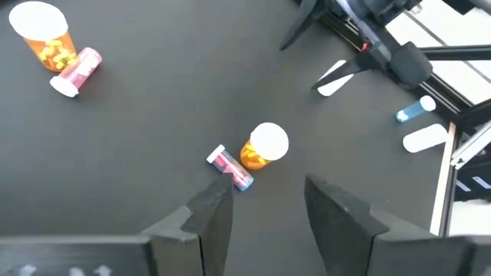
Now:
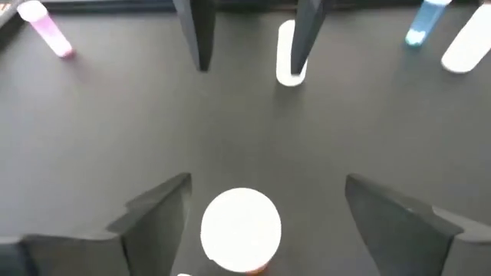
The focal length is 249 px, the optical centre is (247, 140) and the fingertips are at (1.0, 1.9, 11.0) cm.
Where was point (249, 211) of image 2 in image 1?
[275, 138]
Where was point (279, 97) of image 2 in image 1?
[310, 97]
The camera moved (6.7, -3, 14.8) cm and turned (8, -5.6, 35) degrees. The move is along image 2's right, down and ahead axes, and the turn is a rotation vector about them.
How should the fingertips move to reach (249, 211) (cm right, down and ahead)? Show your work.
Same point in image 1: (275, 138)
Lens distortion: small
Without the rotation = (275, 138) rotated by (-8, 5.6, -35) degrees = (303, 148)
Shift in y = 148 - 211 = -63 px
Pixels from centre = 148 - 140 = 8 px
Depth = (focal length × move down - pixels from centre × move ahead) / shift = (249 × (-3) - 8 × 14.8) / (-63) = (-747 - 118.4) / (-63) = -865.4 / (-63) = 13.7 cm
Right of the camera = (x - centre x) × depth / focal length = (249 - 247) × 13.7 / 249 = 0.1 cm
Down from the camera = (y - centre y) × depth / focal length = (211 - 140) × 13.7 / 249 = 3.9 cm
Offset = (right, down, depth) - fingertips = (0.1, 3.9, 13.7) - (1.0, 1.9, 11.0) = (-0.9, 2.0, 2.7) cm
If I closed now, would that point be between the fingertips? no
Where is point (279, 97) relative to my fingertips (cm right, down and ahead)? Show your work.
Same point in image 1: (310, 97)
Lens distortion: small
Without the rotation = (310, 97) rotated by (-8, 5.6, -35) degrees = (307, 94)
Shift in x = 307 - 279 = 28 px
Pixels from centre = 307 - 247 = 60 px
Depth = (focal length × move right - pixels from centre × move ahead) / shift = (249 × 6.7 - 60 × 14.8) / 28 = (1668.3 - 888) / 28 = 780.3 / 28 = 27.9 cm
Right of the camera = (x - centre x) × depth / focal length = (279 - 247) × 27.9 / 249 = 3.6 cm
Down from the camera = (y - centre y) × depth / focal length = (97 - 140) × 27.9 / 249 = -4.8 cm
Offset = (right, down, depth) - fingertips = (3.6, -4.8, 27.9) - (1.0, 1.9, 11.0) = (2.6, -6.7, 16.9) cm
If I closed now, would that point be between the fingertips? no
